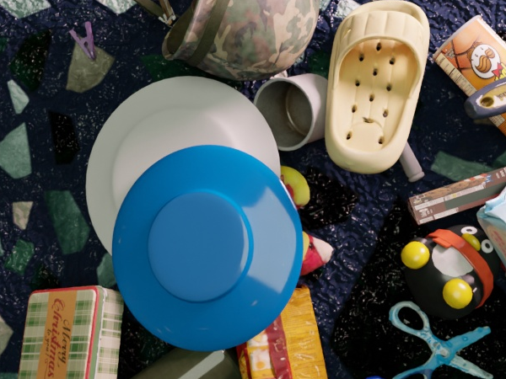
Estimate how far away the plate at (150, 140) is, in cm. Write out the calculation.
Opposite edges: (87, 207), (267, 122)
Physical size ≈ 22.9 cm
Size in pixels = √((267 − 87)² + (207 − 122)²) = 199 px
Focal length ≈ 770 px
Distance from the camera = focal length × physical size ÷ size in pixels = 770 × 22.9 ÷ 199 = 88.6 cm
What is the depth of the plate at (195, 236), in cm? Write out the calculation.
Opposite edges: (207, 145), (207, 352)
Physical size ≈ 22.6 cm
Size in pixels = 352 − 145 = 207 px
Distance from the camera = focal length × physical size ÷ size in pixels = 770 × 22.6 ÷ 207 = 84.1 cm
